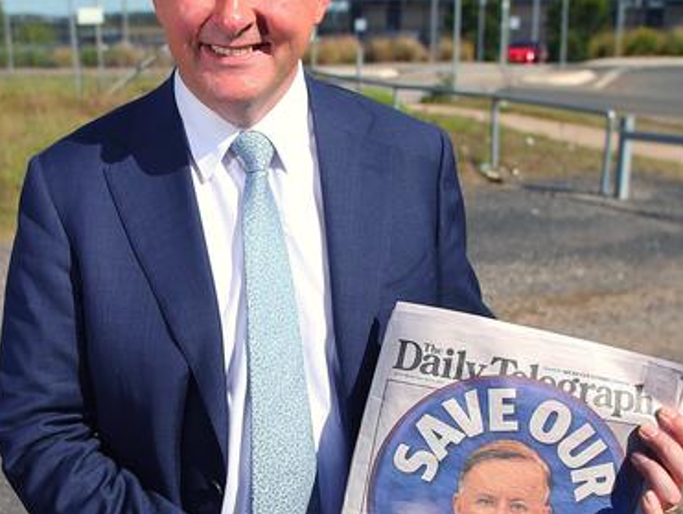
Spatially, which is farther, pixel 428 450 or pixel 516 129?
pixel 516 129

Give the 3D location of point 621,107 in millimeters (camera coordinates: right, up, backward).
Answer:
(6284, 3350, -25055)

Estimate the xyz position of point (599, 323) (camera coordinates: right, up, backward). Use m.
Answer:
(1.55, -0.40, -6.66)

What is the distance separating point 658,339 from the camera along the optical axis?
634cm

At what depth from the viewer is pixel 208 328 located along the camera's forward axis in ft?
4.84

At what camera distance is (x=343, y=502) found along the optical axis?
148cm

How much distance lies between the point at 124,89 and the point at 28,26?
1830cm

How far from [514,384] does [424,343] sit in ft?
0.41

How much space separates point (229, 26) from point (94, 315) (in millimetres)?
429

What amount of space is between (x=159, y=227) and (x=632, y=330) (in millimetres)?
5400

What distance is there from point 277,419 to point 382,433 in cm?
15

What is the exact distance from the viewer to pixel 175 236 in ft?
4.95

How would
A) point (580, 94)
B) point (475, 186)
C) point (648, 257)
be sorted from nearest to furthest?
point (648, 257) → point (475, 186) → point (580, 94)

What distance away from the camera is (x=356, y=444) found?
1.48 meters

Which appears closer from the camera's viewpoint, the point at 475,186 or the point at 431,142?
the point at 431,142

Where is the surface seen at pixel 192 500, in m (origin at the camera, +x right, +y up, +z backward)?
(-0.21, -0.34, -1.50)

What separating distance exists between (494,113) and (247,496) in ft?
36.7

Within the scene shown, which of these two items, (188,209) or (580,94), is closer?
(188,209)

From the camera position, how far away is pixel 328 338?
5.12ft

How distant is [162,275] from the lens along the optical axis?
149 cm

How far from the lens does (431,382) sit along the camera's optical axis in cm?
141

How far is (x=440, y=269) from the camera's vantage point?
66.3 inches

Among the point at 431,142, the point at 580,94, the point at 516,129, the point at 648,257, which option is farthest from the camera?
the point at 580,94
